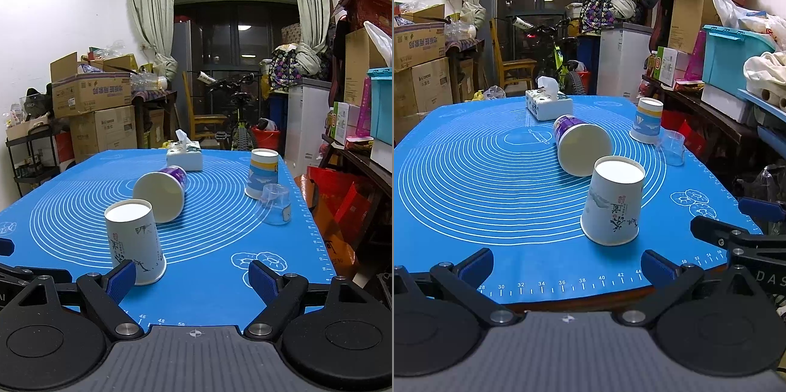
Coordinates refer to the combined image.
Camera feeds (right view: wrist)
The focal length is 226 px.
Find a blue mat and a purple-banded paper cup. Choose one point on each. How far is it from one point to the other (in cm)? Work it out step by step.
Blue mat: at (477, 180), depth ≈ 32.0 cm
Purple-banded paper cup: at (580, 148), depth ≈ 30.8 cm
Difference across the image ≈ 16.0 cm
Depth difference = 32.0 - 30.8 = 1.2 cm
Distance = sqrt(difference across the image^2 + depth difference^2) = sqrt(16.0^2 + 1.2^2) = 16.0 cm
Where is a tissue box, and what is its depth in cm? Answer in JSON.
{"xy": [549, 103], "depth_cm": 48.5}
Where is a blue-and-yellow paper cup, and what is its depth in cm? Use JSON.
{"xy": [648, 123], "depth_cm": 41.5}
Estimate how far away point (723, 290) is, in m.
0.07
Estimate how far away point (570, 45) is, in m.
1.00
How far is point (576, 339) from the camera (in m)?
0.05
